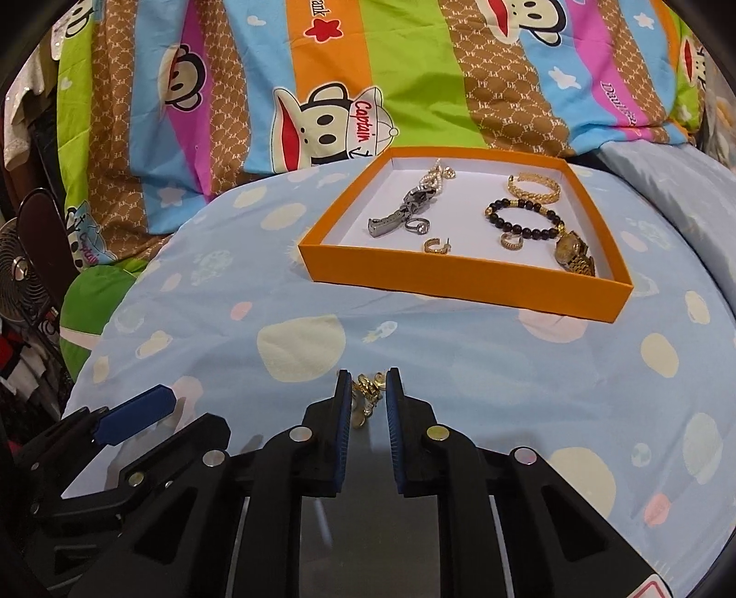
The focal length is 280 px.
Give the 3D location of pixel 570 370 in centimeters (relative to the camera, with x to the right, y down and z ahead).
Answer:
(10.2, 3.1, 11.7)

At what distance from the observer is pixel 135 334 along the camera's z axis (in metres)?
0.205

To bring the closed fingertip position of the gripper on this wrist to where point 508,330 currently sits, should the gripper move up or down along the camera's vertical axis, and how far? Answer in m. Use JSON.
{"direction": "up", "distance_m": 0.026}

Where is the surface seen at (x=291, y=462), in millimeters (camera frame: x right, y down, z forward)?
(-21, 40, 66)

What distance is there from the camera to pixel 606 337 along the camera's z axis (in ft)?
0.399

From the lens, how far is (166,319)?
20.8cm

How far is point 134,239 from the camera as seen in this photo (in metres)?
0.430

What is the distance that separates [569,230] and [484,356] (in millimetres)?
150

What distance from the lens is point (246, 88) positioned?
1.240 ft

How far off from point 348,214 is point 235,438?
18.7 cm

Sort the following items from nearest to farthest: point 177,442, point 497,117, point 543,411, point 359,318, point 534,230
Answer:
point 177,442
point 543,411
point 359,318
point 534,230
point 497,117

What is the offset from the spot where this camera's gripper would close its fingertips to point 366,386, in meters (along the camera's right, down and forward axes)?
(-0.003, 0.000, 0.004)

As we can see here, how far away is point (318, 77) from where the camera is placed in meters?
0.351

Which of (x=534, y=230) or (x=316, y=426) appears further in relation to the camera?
(x=534, y=230)

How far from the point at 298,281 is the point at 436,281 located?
10.0 cm

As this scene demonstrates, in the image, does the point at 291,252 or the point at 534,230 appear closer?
the point at 534,230

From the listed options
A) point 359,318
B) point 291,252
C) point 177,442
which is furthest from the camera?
point 291,252

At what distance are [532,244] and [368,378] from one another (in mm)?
156

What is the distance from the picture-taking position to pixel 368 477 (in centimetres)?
10.7

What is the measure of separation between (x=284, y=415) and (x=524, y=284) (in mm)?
143

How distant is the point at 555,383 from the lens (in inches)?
4.53

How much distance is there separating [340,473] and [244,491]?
0.093 feet

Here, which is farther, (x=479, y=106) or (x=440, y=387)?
(x=479, y=106)

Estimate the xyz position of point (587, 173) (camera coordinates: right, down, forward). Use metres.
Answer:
(0.289, -0.181, 0.262)

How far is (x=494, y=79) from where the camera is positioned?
309mm

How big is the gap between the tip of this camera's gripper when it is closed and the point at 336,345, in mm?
38

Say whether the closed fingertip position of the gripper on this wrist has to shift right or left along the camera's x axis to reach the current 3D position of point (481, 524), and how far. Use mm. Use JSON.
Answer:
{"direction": "right", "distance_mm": 23}
